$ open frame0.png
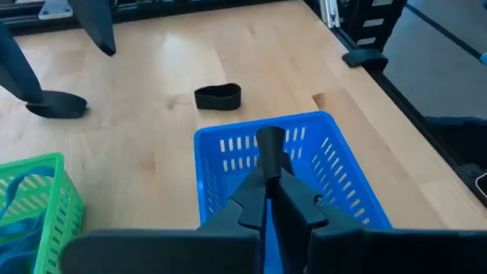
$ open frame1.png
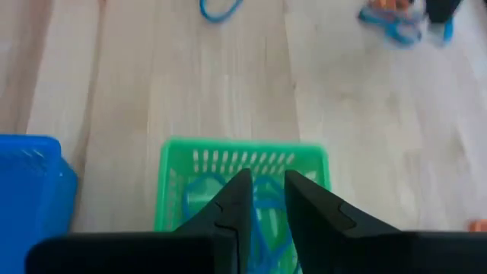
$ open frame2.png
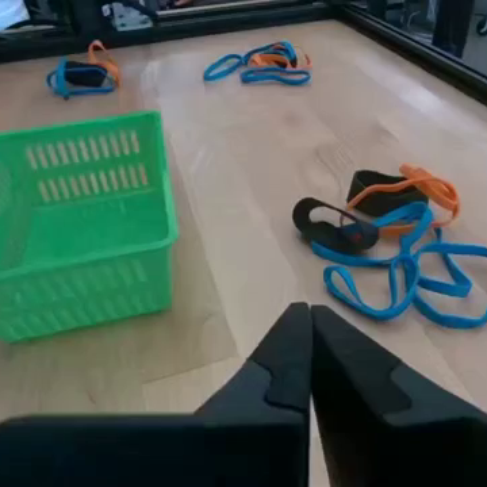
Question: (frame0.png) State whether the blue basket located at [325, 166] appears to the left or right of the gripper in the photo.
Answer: Right

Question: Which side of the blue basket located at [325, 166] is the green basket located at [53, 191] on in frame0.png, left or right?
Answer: Left

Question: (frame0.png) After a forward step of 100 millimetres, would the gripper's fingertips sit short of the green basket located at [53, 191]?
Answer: No

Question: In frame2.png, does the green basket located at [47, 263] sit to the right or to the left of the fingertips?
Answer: Left

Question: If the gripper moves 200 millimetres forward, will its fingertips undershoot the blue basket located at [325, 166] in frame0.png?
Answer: No

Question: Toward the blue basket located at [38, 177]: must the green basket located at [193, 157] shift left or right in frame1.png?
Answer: Left

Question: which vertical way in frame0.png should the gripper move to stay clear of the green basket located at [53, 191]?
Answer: Up

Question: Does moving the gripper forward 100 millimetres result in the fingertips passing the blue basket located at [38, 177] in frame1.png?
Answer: Yes

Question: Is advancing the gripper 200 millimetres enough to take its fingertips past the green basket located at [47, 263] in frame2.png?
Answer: Yes

